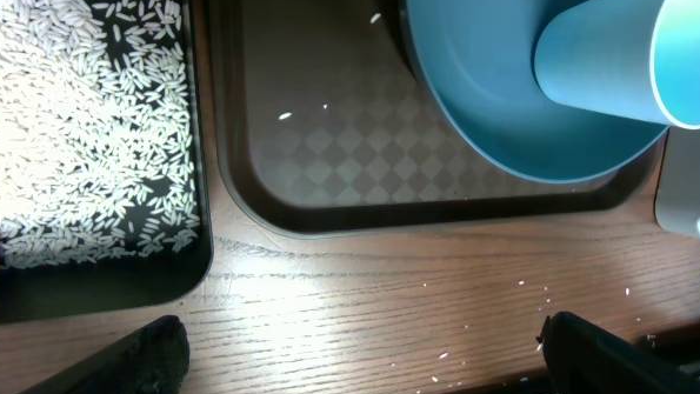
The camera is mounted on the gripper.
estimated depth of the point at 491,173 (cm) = 24.9
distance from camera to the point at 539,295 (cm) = 29.0
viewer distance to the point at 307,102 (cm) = 20.8
